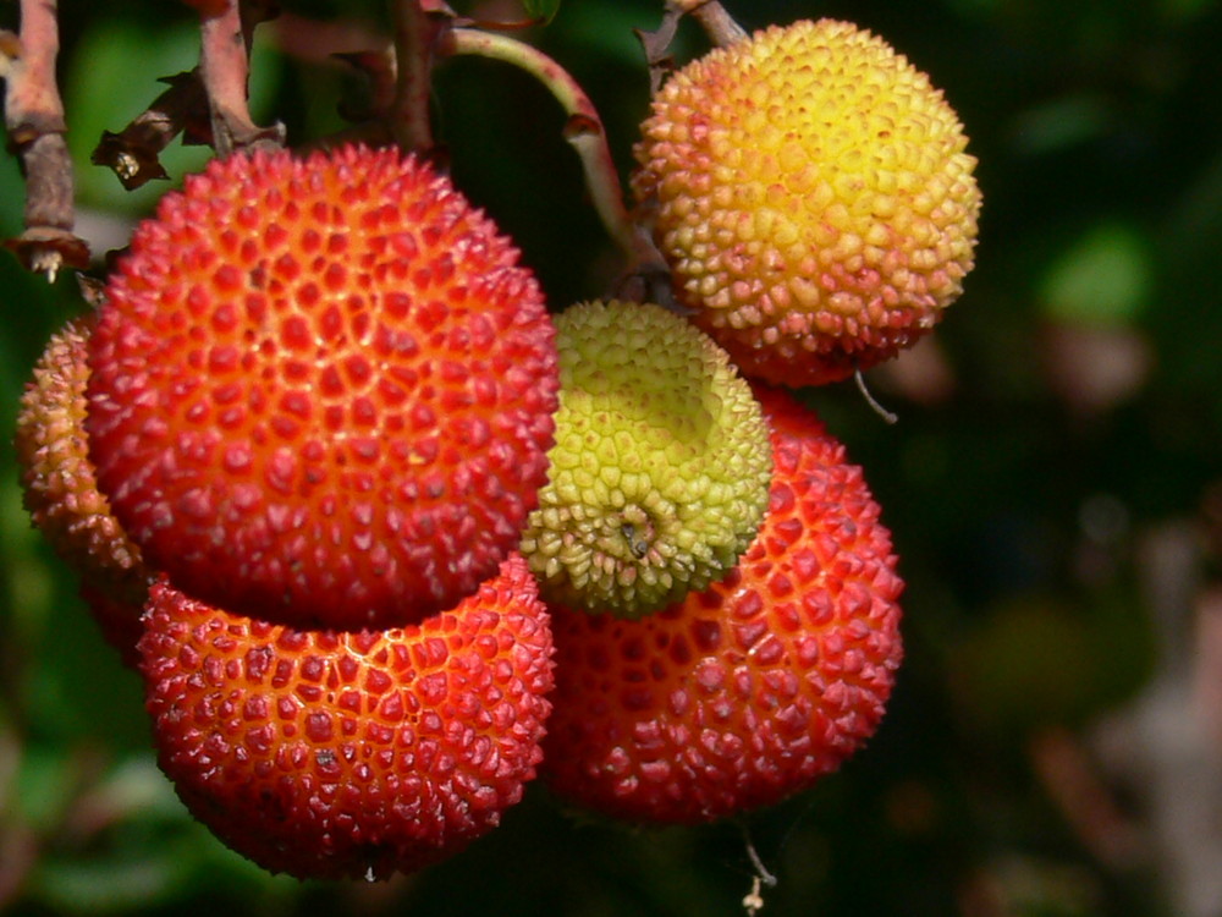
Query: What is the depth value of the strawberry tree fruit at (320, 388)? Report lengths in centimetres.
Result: 9.8 centimetres
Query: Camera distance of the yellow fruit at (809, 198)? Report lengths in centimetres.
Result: 11.5 centimetres
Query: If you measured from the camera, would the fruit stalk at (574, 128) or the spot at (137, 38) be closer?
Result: the fruit stalk at (574, 128)
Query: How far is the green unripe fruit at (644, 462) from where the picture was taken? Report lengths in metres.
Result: 0.111 metres
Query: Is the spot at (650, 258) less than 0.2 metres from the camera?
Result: yes
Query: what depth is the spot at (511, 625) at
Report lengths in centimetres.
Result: 11.1 centimetres
